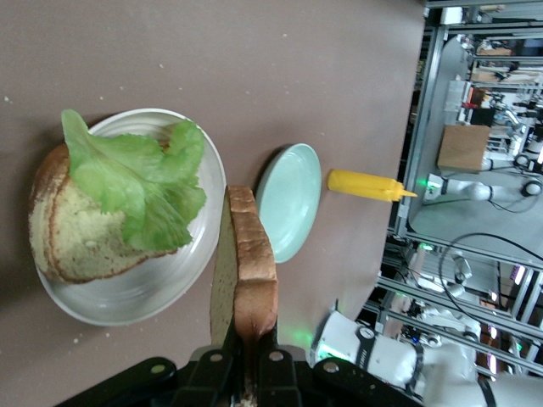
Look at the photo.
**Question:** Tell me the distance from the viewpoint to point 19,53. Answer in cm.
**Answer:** ~21 cm

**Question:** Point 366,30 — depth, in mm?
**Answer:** ~714 mm

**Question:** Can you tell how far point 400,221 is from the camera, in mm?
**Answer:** ~2128 mm

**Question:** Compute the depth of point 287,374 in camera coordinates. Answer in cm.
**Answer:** ~11 cm

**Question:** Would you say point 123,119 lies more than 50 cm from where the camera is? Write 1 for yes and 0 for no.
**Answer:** 0

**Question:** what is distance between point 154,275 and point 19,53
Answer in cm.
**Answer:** ~22 cm

